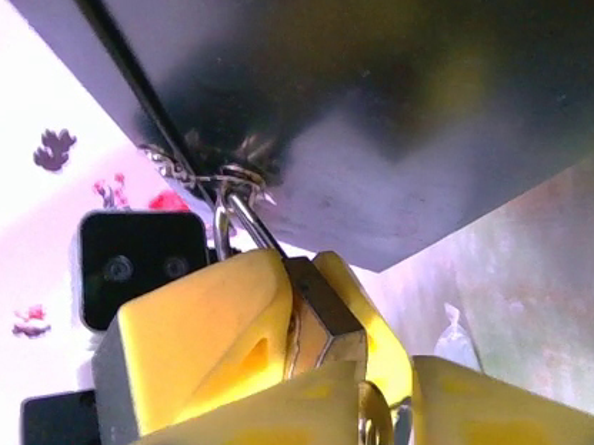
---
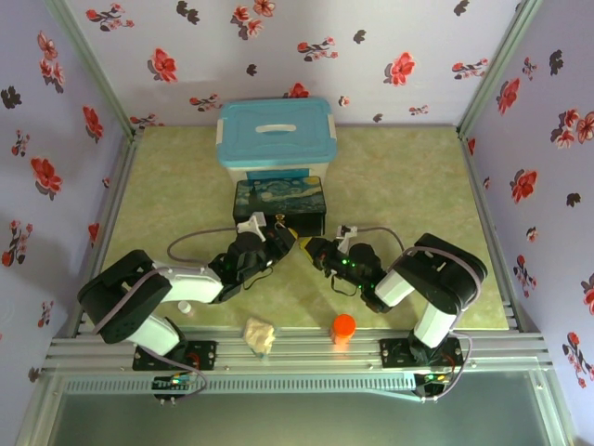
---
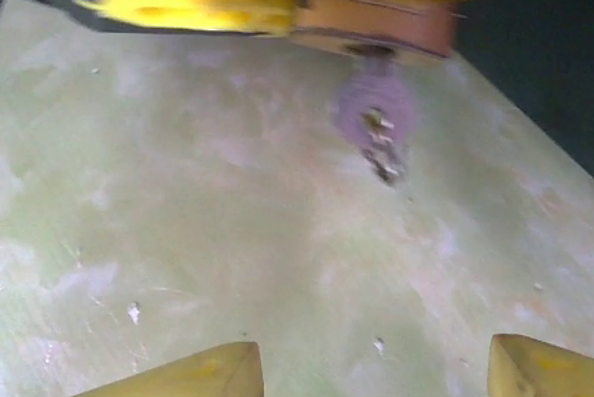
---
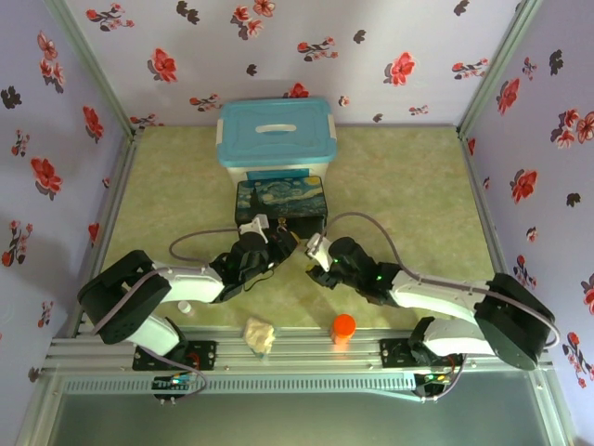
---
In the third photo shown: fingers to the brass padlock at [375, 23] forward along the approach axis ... 2.2 centimetres
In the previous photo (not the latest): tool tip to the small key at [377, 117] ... 4.3 centimetres
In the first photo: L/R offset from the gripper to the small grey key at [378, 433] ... Left: 0.1 centimetres
